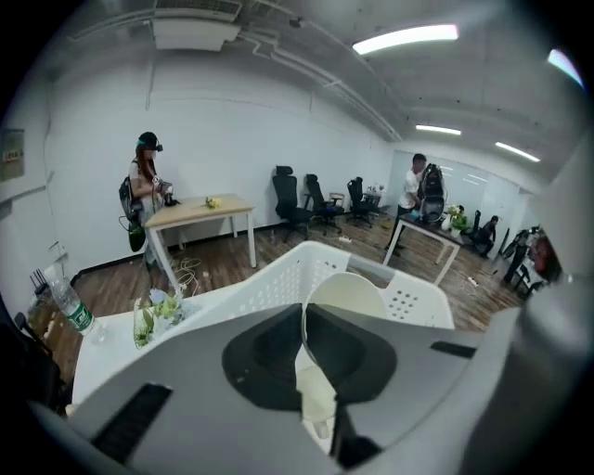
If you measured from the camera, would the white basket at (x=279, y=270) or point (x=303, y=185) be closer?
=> the white basket at (x=279, y=270)
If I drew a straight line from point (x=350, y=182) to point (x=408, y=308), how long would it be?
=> 3.41 metres
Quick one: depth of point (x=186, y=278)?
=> 1.32 metres
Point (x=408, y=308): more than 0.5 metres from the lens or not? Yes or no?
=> no
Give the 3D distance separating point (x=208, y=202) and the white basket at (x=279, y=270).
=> 1.33 metres
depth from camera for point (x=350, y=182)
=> 3.11 metres
